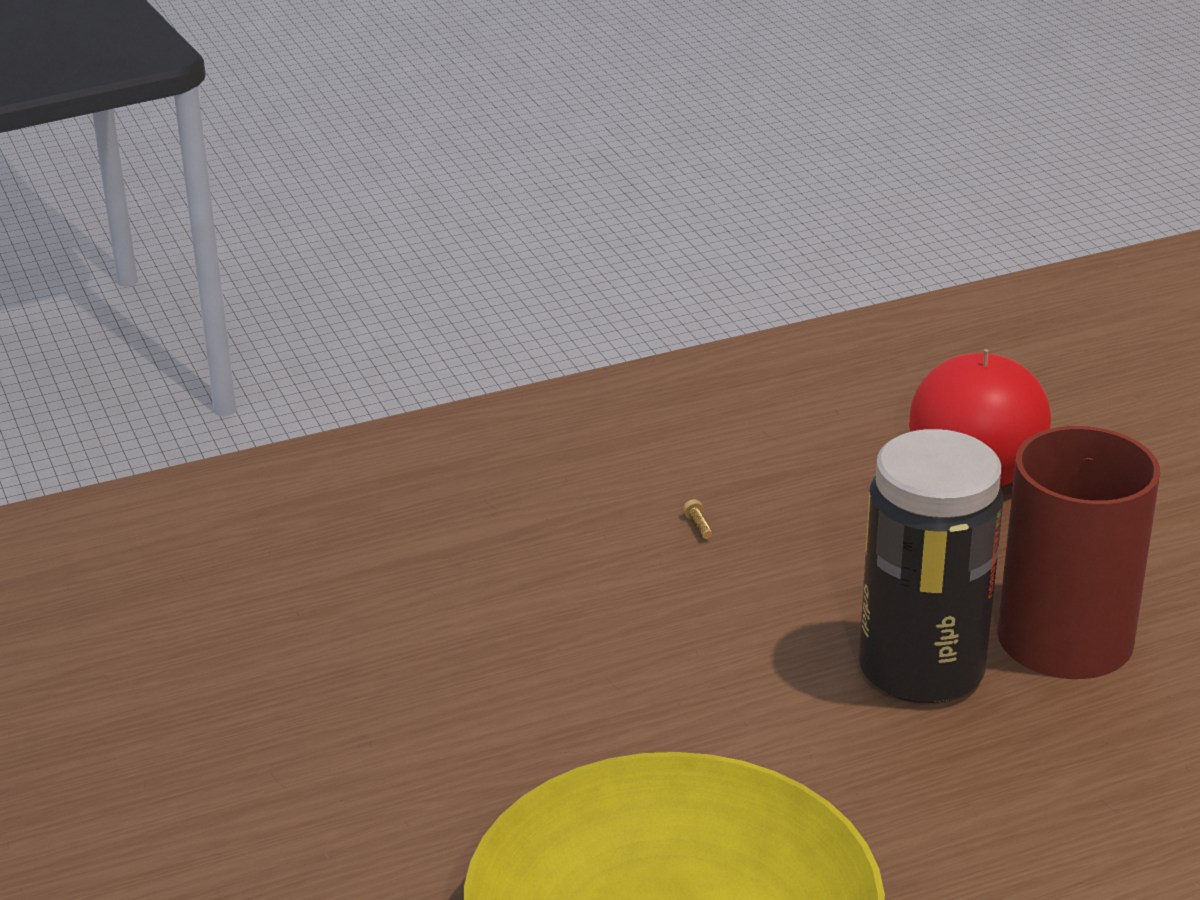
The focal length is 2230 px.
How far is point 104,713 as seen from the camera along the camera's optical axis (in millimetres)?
1157

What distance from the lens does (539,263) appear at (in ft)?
10.044

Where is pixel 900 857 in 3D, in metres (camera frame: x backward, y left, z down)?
(-1.060, -0.143, 0.194)

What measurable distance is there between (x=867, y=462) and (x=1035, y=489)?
0.230 m

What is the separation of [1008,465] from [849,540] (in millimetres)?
102

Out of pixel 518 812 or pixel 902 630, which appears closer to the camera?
pixel 518 812

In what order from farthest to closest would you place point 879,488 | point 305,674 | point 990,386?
point 990,386
point 305,674
point 879,488

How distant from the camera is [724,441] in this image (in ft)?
4.487

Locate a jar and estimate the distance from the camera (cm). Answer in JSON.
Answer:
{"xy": [930, 565], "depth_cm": 110.1}

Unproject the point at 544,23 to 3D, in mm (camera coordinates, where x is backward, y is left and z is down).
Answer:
(-3781, 94, -724)

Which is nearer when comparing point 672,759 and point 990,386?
point 672,759

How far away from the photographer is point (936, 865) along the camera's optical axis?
3.462 ft

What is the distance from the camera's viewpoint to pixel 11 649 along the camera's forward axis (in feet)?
3.946

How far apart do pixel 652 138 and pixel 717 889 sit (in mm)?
2452

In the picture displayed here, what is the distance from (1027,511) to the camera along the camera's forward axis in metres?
1.135

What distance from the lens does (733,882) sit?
104.2 centimetres

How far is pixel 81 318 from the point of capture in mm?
2948

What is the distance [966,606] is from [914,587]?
30mm
